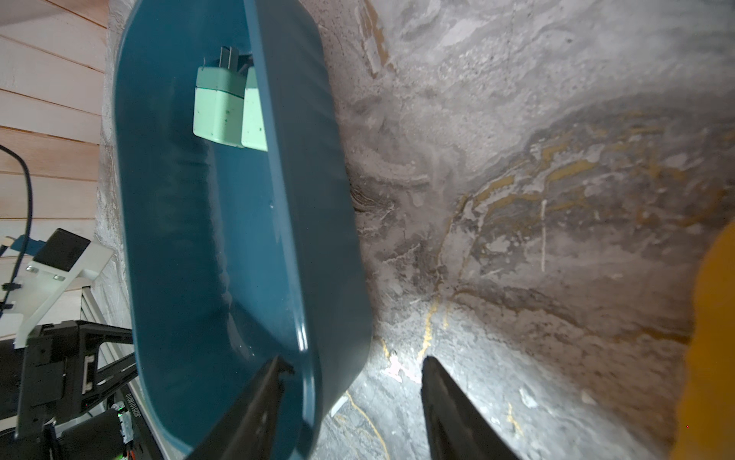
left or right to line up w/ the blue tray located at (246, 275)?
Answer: The blue tray located at (246, 275) lies to the gripper's left.
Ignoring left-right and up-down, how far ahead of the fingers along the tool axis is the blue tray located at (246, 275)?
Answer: The forward distance from the fingertips along the tool axis to the blue tray located at (246, 275) is 10.2 cm.
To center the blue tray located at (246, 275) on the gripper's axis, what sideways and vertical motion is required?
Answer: The in-plane displacement from the gripper axis to the blue tray located at (246, 275) amounts to 8.8 cm left and 3.3 cm down.
